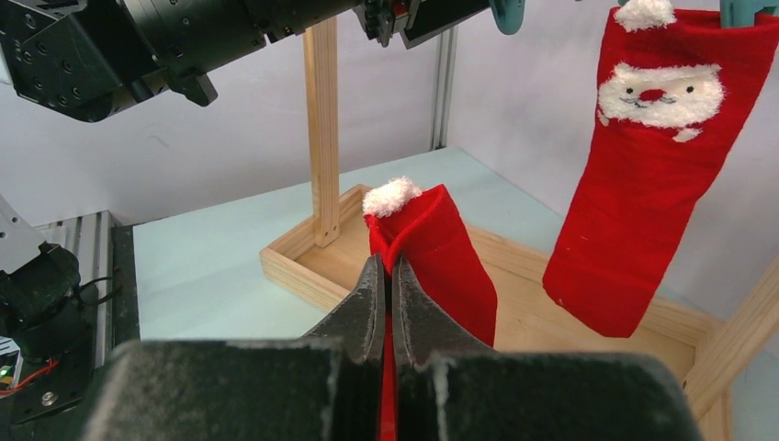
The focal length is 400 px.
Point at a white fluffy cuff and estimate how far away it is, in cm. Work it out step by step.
Pixel: (385, 199)
Opposite edges: (363, 211), (415, 184)
Span in pixels = √((415 - 363)² + (211 - 184)²) = 59 px
Actual span ≈ 2.5 cm
Distance = focal length · actual span / span in pixels = 400 · 2.5 / 59 = 16.9 cm
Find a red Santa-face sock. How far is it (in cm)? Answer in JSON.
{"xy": [683, 68], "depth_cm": 19.9}
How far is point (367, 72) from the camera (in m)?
0.837
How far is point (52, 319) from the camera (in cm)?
44.4
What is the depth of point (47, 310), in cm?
43.2
